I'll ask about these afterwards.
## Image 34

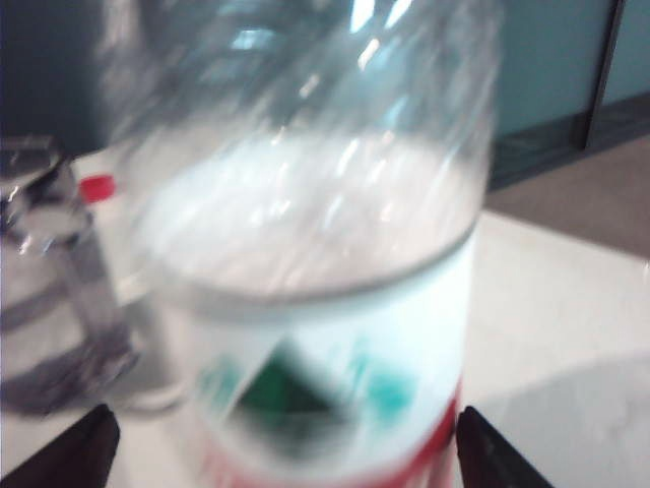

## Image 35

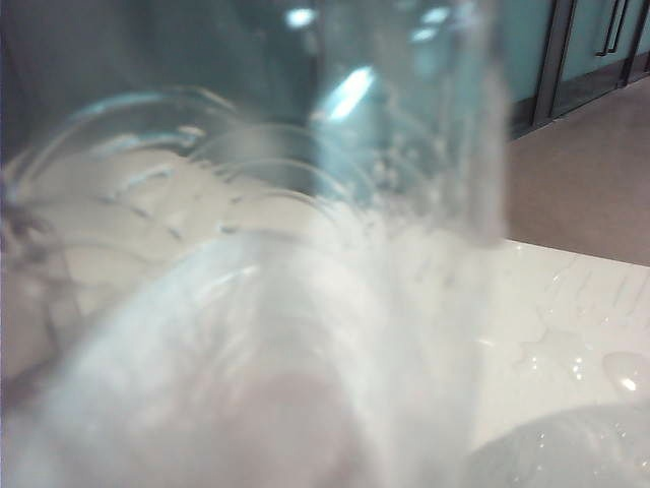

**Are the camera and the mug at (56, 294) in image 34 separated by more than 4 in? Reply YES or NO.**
YES

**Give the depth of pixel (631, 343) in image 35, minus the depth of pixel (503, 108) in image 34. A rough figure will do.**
-74 in

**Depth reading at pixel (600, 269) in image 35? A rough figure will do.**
Around 12 in

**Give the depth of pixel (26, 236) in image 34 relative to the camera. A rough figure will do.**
Around 6 in

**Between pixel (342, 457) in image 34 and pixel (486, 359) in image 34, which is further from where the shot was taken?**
Pixel (486, 359) in image 34

